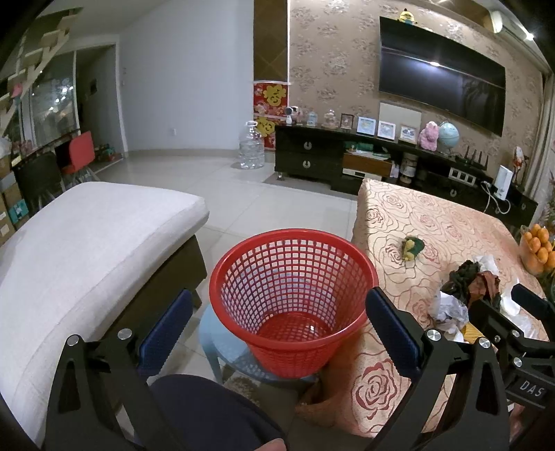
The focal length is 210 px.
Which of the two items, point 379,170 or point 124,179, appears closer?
point 379,170

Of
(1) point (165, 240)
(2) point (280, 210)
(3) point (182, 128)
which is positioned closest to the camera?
(1) point (165, 240)

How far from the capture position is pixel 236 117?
191.0 centimetres

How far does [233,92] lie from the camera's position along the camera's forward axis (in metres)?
1.760

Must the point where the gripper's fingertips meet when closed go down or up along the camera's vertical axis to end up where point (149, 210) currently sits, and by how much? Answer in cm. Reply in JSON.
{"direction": "up", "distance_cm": 8.5}

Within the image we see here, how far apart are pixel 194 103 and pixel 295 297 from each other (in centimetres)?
240.1

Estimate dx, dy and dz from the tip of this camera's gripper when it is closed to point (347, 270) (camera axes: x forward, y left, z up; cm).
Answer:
(17.4, -10.5, -2.3)

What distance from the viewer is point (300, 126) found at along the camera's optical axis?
1364mm

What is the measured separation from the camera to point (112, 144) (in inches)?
105.71

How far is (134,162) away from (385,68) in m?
3.074

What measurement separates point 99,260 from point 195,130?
7.484 feet

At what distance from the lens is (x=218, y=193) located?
4.902ft

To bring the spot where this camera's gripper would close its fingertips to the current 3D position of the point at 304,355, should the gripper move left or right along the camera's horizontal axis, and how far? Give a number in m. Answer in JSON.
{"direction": "right", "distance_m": 0.030}

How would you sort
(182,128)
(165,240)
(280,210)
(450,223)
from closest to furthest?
(165,240), (450,223), (280,210), (182,128)

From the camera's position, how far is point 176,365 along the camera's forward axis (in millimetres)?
530

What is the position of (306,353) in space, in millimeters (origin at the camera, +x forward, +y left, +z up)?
(201, -30, -130)

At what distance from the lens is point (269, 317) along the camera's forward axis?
1.281ft

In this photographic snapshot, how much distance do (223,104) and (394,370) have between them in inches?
91.80

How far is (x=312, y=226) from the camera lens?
1.177 metres

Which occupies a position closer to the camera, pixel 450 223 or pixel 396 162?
pixel 450 223

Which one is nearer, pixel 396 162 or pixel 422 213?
pixel 422 213

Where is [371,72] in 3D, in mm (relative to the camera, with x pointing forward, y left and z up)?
(1266, -765, 1291)

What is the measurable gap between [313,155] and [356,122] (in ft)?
1.320

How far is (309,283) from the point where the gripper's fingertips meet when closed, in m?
0.245

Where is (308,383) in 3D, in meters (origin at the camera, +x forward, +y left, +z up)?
(0.336, -0.060, -0.294)

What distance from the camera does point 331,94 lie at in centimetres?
150.3

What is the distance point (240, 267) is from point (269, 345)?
0.495 ft
